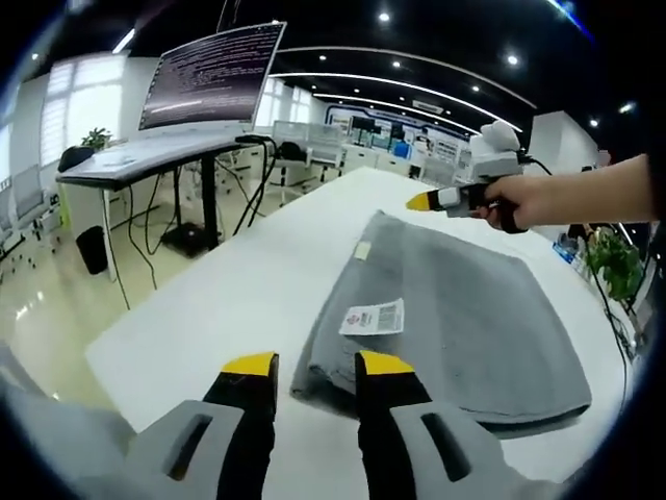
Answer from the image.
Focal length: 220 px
Query: Depth check: is the white table @ [219, 302] in front of the grey towel @ [458, 313] from the camera's point of view?
Result: Yes
Query: Okay, how far behind the white care label @ [373, 318] does pixel [139, 215] sit? Measure in millimetres.
Result: 1663mm
Query: Compared with pixel [211, 184], is pixel [464, 394] farther from the camera?
Result: No
Query: If you measured straight from the grey towel @ [458, 313] to pixel [472, 403] with a ruler, what would you get? Measure in millimetres.
Result: 110mm
Query: What's the difference between how far pixel [359, 274] is and how far pixel [164, 396] is from the camera? Measure in millimetres.
Result: 151mm
Query: Pixel [303, 110] and pixel [472, 403]: which is further from the camera?
Result: Pixel [303, 110]
Query: Report the point-to-point distance between the white care label @ [373, 318] and the white table @ [219, 302]. Measure in millimetres.
Result: 131mm
Query: Any idea how far pixel [139, 215] is from pixel [303, 110]? Measure in millimetres.
Result: 5383mm
